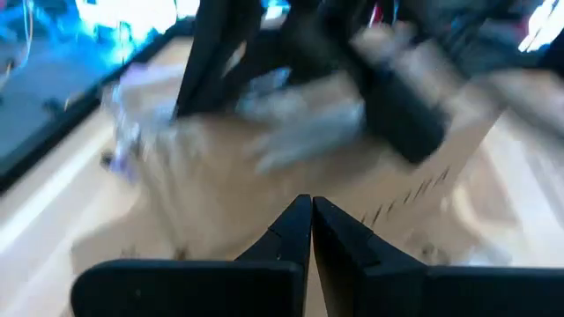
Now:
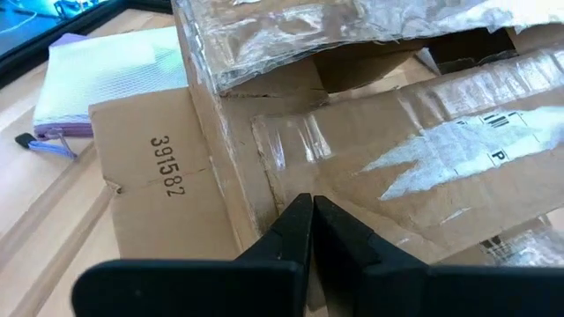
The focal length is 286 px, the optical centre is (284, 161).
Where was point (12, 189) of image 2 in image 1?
[106, 212]
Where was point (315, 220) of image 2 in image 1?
on the gripper
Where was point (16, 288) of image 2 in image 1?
hidden
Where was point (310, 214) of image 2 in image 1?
on the gripper
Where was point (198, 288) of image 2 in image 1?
on the gripper
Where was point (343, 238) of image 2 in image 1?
on the gripper
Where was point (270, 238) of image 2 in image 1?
on the gripper
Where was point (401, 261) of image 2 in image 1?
on the gripper
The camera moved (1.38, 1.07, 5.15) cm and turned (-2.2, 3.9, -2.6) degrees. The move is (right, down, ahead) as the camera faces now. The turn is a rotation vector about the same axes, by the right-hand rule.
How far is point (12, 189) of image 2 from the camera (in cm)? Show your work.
Match in image 1: (106, 212)
Lens distortion: small
Without the rotation = (106, 212) rotated by (2.2, -3.9, 2.6) degrees = (77, 194)
Parallax in x = 77 − 12 = 65 px
Pixels from centre = 77 − 284 = -207 px
Depth = (focal length × move right − pixels from centre × move ahead) / parallax = (286 × 1.38 − (-207) × 5.15) / 65 = (394.68 − (-1066.05)) / 65 = 1460.73 / 65 = 22.5 cm
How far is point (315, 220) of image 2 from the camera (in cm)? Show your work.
Match in image 1: it moves with the camera, so can't triangulate
Depth ≈ 9.0 cm
